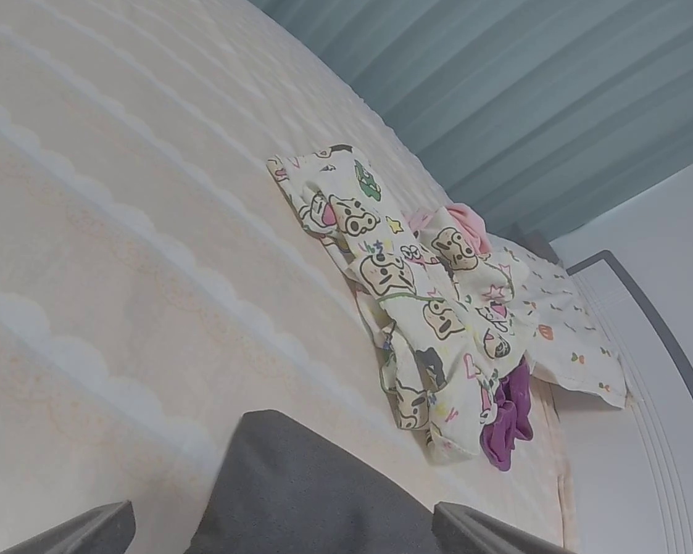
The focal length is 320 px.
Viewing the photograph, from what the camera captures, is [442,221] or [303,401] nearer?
[303,401]

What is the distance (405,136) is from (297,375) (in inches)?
57.71

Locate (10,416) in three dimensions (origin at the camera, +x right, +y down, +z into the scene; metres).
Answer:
(-0.114, 0.041, 0.064)

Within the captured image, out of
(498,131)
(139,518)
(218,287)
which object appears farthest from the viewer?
(498,131)

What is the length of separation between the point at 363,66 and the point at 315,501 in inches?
60.98

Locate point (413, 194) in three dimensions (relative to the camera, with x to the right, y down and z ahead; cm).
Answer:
(14.6, -18.2, 71.8)

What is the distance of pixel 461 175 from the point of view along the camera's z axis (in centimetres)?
151.4

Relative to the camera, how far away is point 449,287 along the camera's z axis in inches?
13.50

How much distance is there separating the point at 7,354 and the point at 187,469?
0.284 ft

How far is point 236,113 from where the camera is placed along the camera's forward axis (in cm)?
31.2

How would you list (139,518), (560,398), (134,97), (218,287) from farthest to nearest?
(560,398), (134,97), (218,287), (139,518)

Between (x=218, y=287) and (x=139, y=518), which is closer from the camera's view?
(x=139, y=518)

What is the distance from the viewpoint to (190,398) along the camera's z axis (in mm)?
123

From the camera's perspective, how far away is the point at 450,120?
1.375 m

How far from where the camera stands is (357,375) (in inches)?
8.94

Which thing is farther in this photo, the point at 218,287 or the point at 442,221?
the point at 442,221

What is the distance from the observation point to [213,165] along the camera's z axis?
231 millimetres

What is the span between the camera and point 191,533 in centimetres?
8.9

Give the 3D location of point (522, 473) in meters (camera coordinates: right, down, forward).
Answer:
(0.312, 0.304, 0.447)

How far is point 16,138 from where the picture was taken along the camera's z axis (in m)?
0.117

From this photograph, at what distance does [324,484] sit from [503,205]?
67.58 inches

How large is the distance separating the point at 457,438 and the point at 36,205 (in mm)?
300

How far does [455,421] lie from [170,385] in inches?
7.78
